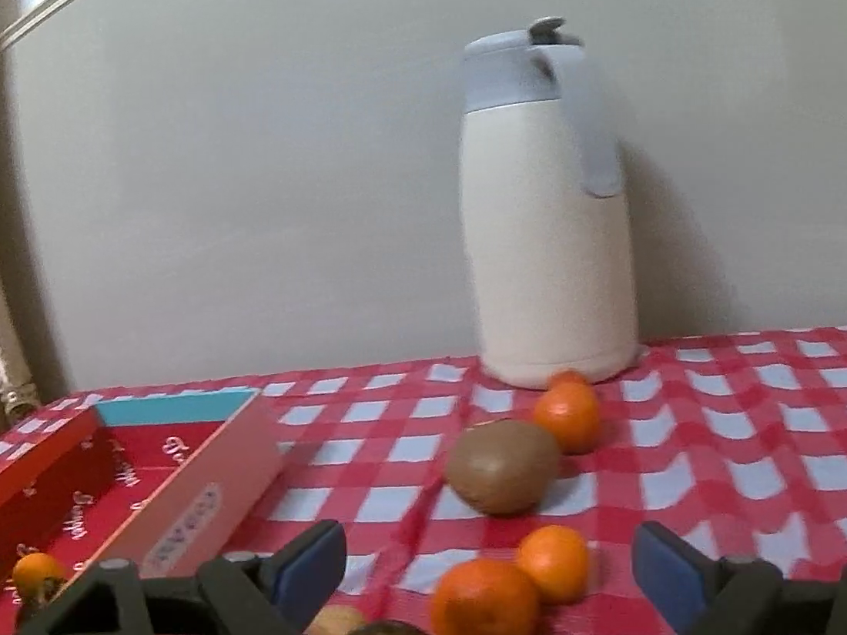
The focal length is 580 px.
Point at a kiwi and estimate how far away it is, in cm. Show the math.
Pixel: (503, 467)
Endpoints: (459, 437), (545, 492)
Span in pixels = √((545 − 459)² + (492 − 437)²) = 102 px
Actual span ≈ 5.2 cm
Distance from the camera = focal length × actual span ÷ span in pixels = 580 × 5.2 ÷ 102 = 29.6 cm
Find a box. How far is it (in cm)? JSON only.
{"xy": [118, 484], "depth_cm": 37.0}
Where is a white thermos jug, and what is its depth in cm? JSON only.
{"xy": [545, 213], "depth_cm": 37.8}
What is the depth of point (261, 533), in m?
0.302
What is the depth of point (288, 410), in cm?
46.9
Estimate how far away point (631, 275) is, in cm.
42.6
